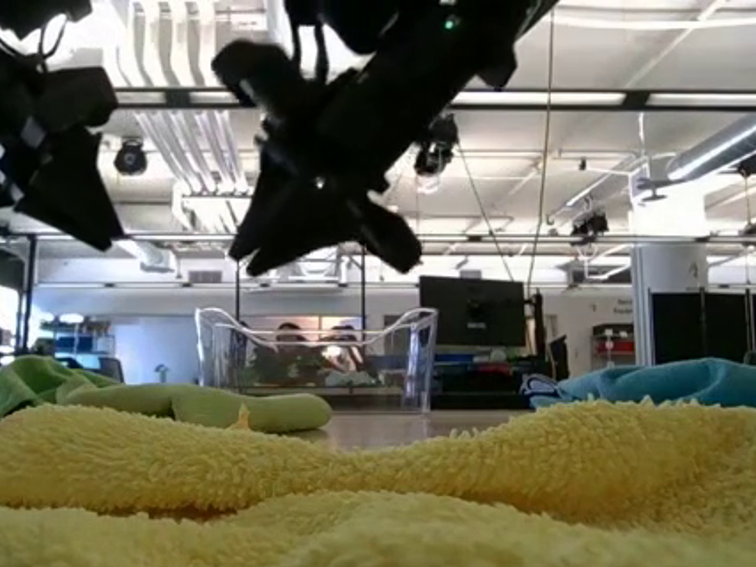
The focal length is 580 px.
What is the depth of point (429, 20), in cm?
35.3
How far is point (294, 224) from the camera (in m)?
0.39
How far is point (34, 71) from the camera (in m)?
0.43
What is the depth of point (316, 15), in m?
0.38
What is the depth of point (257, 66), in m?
0.30
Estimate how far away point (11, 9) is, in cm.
41.0
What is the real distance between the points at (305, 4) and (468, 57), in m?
0.11
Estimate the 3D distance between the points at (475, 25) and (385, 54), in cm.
5.6
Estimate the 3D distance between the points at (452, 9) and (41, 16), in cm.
29.7
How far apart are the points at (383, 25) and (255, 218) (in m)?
0.15
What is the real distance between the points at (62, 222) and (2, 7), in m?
0.15
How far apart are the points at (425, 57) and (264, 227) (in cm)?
14.2
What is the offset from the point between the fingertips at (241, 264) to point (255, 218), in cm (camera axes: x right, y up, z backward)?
1.1, 2.8, 1.6
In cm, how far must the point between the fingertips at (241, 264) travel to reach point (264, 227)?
3.5
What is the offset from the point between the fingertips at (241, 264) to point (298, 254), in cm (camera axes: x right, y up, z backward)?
3.7, 0.7, 0.2
